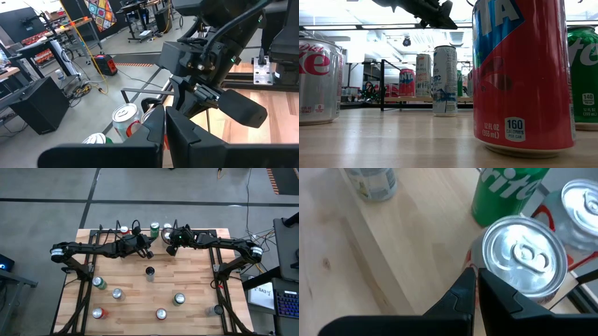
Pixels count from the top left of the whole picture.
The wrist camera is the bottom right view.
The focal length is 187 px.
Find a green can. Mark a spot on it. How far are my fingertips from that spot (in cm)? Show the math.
Where the fingertips would meet: pixel (481, 277), depth ≈ 10.9 cm
Green can: pixel (512, 179), depth ≈ 17.5 cm
Forward = object depth - fingertip depth = 17.5 - 10.9 = 6.6 cm
Right of the fingertips ≈ 3.6 cm
Down from the fingertips ≈ -8.0 cm
Total distance = √(forward² + right² + down²) = √(6.6² + 3.6² + (-8.0)²) = 11.0 cm
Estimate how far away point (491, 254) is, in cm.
12.0
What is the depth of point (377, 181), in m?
0.23
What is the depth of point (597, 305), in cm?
26.1
